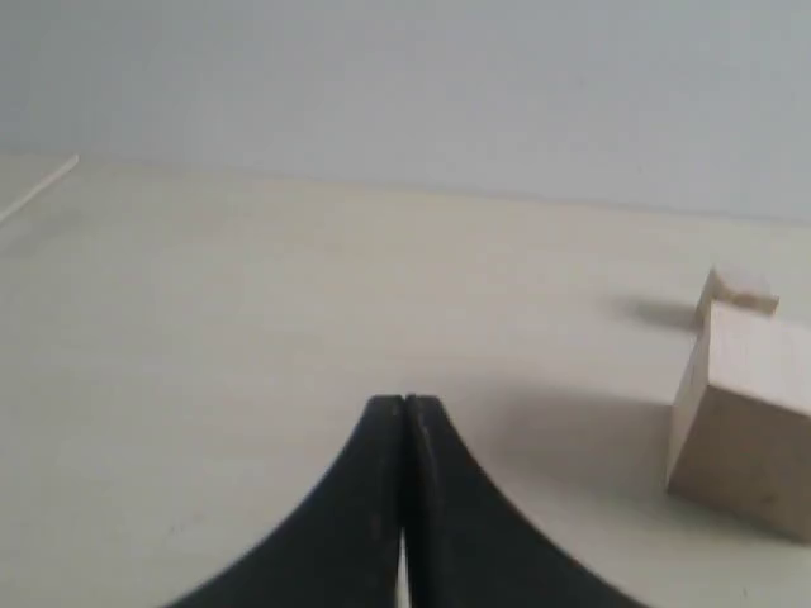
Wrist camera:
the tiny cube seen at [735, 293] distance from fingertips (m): 0.436
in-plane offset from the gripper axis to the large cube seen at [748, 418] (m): right 0.171; down 0.106
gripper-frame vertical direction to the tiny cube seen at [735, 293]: down
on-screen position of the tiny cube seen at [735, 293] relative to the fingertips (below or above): above
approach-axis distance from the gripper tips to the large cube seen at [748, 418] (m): 0.169
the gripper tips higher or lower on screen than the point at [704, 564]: higher
